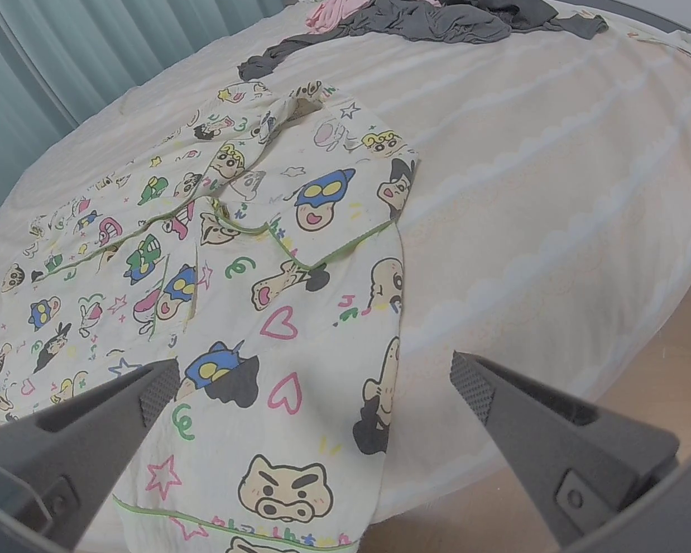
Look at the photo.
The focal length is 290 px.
What's the depth to pixel (82, 110)?
95.8 cm.
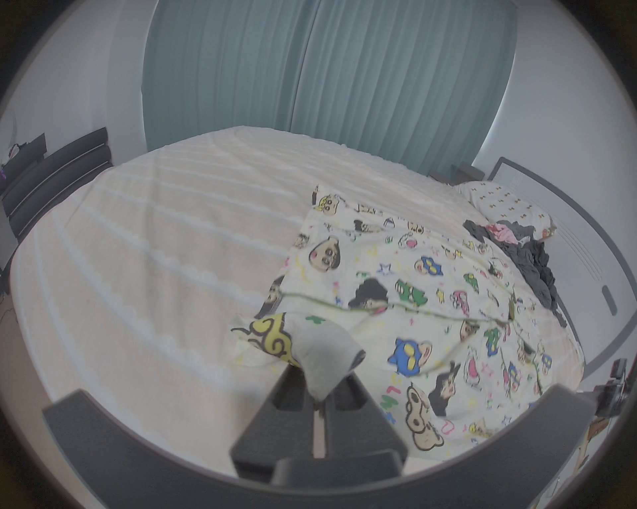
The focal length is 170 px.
What's the depth to pixel (451, 209)?
58.9 cm.
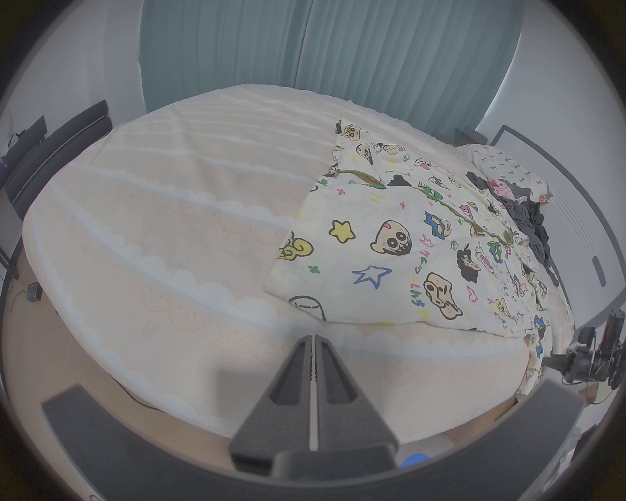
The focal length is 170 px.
What's the depth to pixel (422, 155)?
42.1 cm.
